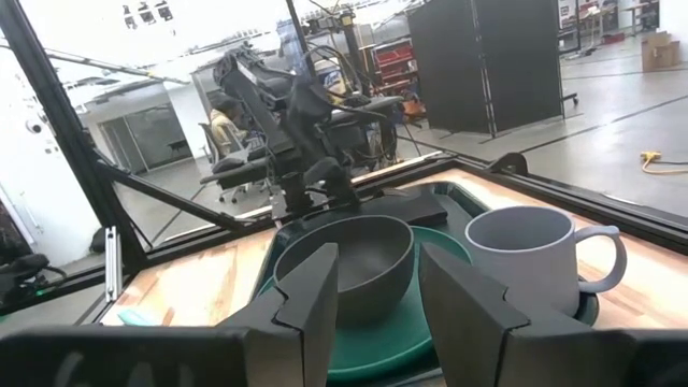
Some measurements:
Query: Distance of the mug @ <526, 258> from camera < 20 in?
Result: yes
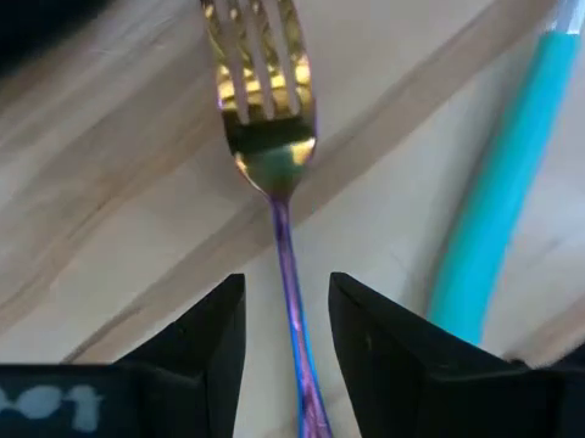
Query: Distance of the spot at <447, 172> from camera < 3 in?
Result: no
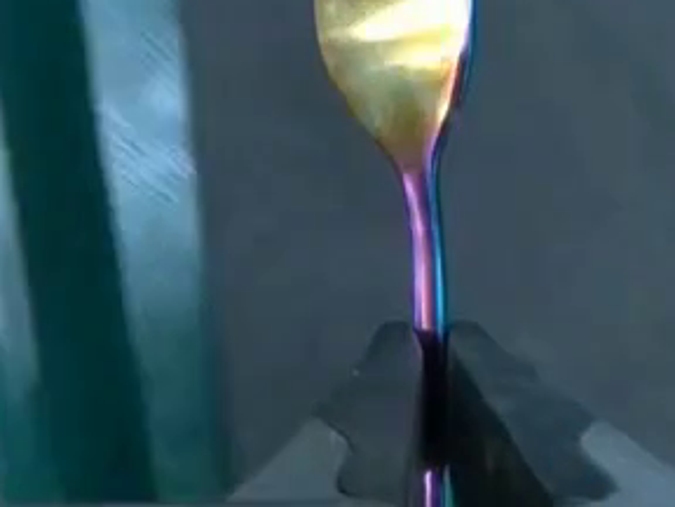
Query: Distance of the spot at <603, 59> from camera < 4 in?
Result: no
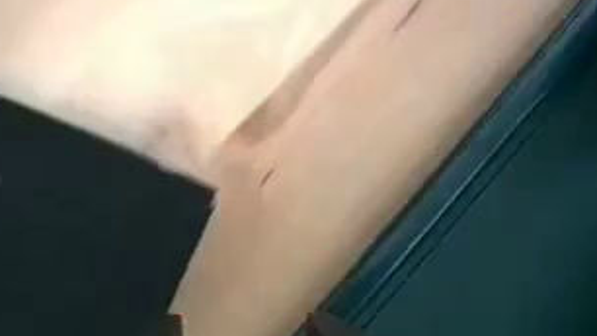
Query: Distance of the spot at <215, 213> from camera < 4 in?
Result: no
